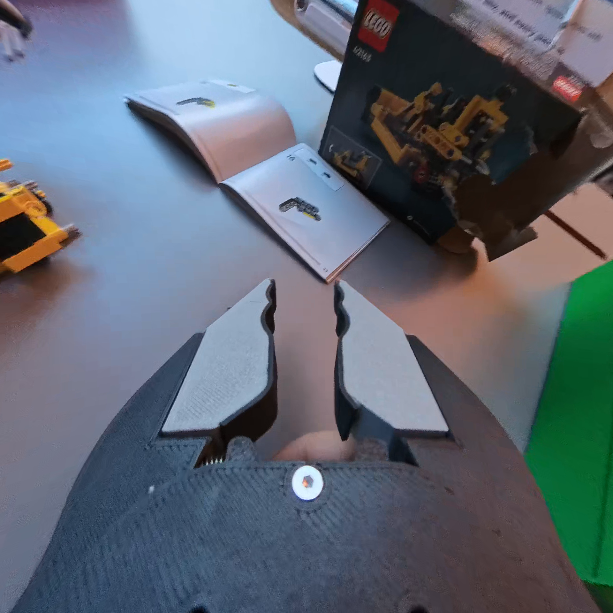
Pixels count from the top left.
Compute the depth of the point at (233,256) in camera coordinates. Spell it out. Nineteen centimetres.
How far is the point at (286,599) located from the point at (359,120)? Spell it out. Twenty-six centimetres.
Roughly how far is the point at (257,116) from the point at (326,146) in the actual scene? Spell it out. Six centimetres.
